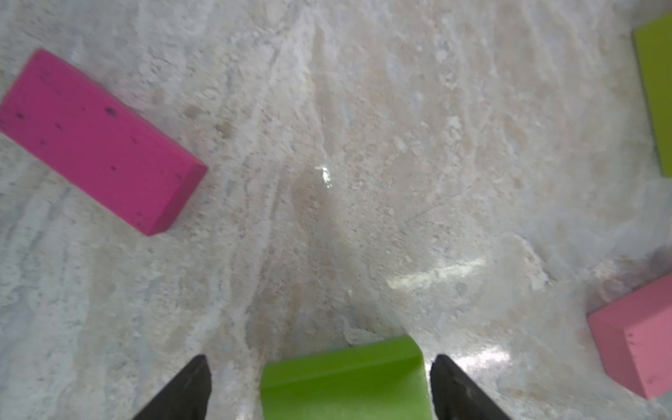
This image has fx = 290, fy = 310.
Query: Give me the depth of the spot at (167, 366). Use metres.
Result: 0.110 m.
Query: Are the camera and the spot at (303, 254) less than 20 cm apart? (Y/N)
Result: Y.
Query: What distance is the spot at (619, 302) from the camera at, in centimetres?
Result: 12.8 cm.
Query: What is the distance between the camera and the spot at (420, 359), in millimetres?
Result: 107 mm.
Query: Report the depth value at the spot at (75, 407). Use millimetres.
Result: 108 mm.
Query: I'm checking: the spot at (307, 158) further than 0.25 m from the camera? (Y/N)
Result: N.
